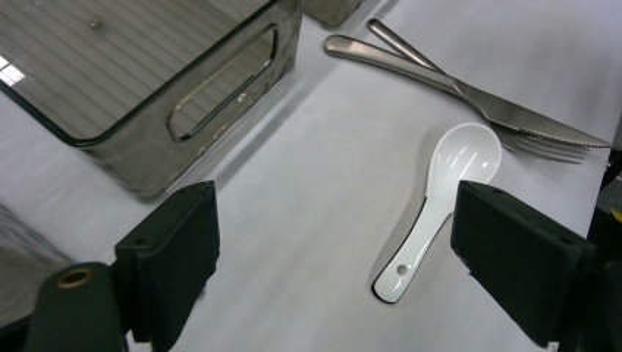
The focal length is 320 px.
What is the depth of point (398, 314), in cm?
18.5
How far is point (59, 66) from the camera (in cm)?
21.4
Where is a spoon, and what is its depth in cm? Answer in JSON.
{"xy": [440, 198], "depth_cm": 21.7}
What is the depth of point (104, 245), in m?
0.18
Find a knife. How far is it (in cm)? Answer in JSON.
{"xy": [470, 91], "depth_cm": 24.9}
